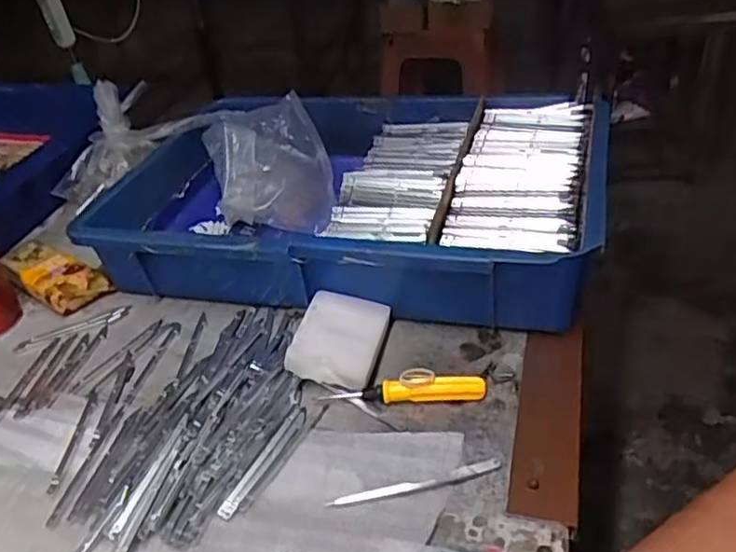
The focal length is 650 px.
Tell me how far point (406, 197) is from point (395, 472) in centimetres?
24.8

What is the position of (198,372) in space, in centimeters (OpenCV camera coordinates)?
(-12.8, 7.3, 48.7)

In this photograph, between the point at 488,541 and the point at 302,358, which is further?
the point at 302,358

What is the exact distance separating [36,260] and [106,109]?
18.5 centimetres

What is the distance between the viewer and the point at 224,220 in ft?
2.10

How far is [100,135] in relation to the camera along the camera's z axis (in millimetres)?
693

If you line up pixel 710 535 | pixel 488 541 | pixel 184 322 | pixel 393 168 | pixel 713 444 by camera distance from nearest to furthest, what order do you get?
pixel 710 535 < pixel 488 541 < pixel 184 322 < pixel 393 168 < pixel 713 444

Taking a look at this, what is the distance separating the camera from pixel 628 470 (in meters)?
1.12

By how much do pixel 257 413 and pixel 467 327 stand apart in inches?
6.66

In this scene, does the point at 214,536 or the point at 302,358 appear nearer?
the point at 214,536

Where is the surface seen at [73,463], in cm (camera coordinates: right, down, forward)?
(-19.7, 12.6, 42.8)

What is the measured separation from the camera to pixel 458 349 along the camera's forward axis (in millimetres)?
484

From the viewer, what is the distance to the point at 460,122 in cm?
65.0

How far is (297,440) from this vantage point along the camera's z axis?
1.400 feet

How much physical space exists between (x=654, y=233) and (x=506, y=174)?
1160 mm

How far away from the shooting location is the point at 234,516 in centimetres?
38.2

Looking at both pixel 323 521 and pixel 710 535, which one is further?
pixel 323 521

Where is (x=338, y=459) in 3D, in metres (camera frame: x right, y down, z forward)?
(-0.019, 0.117, 0.414)

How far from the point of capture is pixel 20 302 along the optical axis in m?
0.57

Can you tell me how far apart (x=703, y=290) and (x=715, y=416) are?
12.60 inches

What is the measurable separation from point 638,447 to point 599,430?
0.554 ft

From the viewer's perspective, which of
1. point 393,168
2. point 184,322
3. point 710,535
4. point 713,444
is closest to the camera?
point 710,535

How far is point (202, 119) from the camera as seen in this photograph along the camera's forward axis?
660mm
